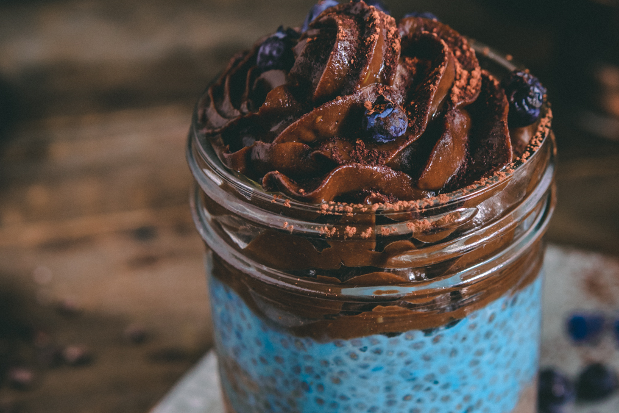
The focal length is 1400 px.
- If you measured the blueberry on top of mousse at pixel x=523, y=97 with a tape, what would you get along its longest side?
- 12 mm.
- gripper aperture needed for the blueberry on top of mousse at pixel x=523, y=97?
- 8 mm.
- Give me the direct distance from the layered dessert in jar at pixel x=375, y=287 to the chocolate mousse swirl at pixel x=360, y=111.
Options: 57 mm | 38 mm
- 38 mm
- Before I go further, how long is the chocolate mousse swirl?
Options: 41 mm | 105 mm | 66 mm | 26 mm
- 66 mm
